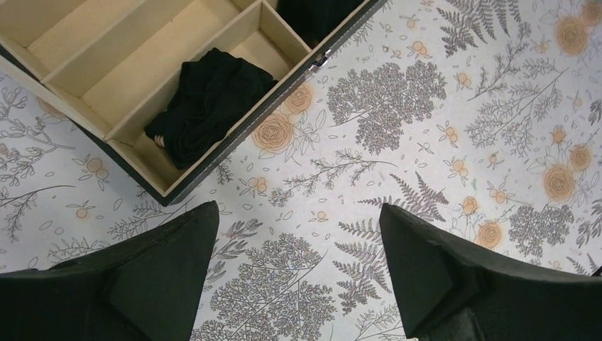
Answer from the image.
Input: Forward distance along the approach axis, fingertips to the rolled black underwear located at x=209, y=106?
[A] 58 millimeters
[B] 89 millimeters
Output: [B]
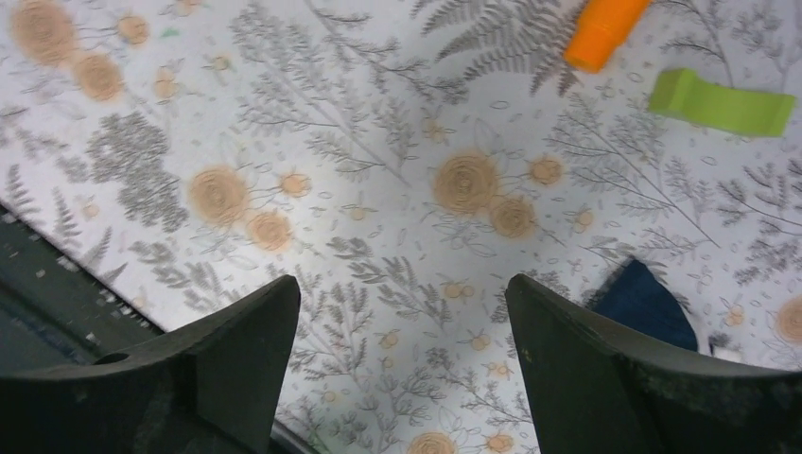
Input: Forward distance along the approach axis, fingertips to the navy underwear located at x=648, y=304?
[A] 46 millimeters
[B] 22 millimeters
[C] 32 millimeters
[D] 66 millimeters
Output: [D]
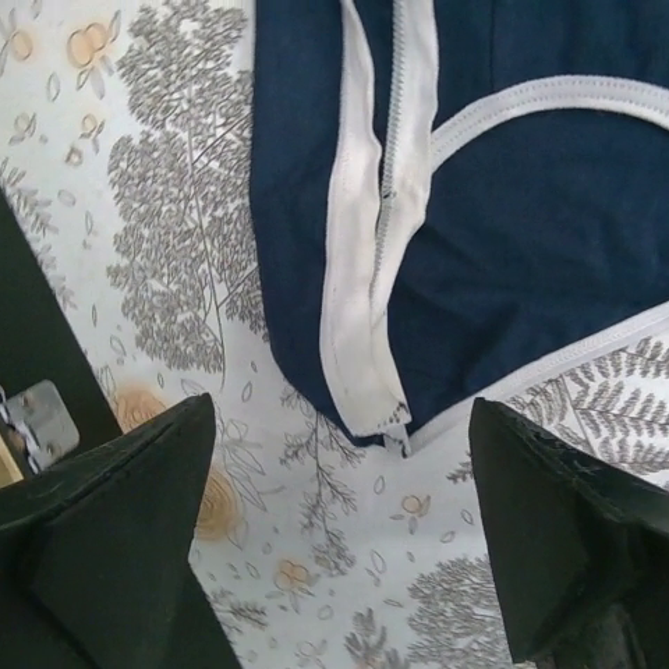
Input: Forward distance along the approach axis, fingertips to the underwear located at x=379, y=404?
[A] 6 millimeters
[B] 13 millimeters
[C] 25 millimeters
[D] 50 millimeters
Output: [C]
